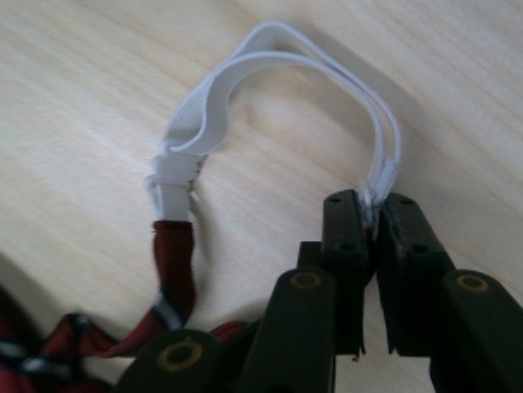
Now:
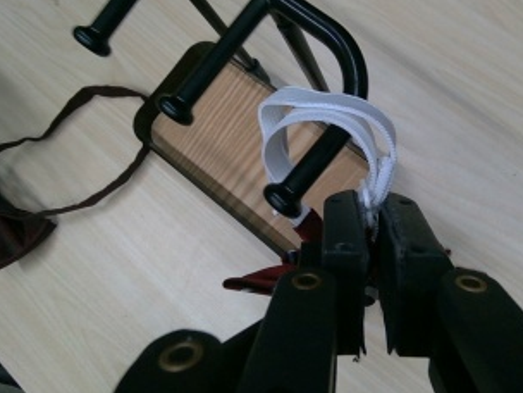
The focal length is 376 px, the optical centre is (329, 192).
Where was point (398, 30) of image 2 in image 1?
out of view
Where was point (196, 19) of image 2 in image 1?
out of view
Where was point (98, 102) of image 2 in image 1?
out of view
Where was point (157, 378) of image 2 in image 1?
on the gripper
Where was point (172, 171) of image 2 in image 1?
out of view
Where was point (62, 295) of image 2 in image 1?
out of view
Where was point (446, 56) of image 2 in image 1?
out of view
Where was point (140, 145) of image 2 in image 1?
out of view
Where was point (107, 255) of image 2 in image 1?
out of view
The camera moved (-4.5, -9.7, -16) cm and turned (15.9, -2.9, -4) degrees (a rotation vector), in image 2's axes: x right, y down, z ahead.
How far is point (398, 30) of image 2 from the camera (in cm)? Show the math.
Same point in image 1: out of view, so can't triangulate
Depth by eye ≈ 31.4 cm
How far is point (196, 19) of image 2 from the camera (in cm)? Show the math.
Same point in image 1: out of view, so can't triangulate
Depth by eye ≈ 34.0 cm
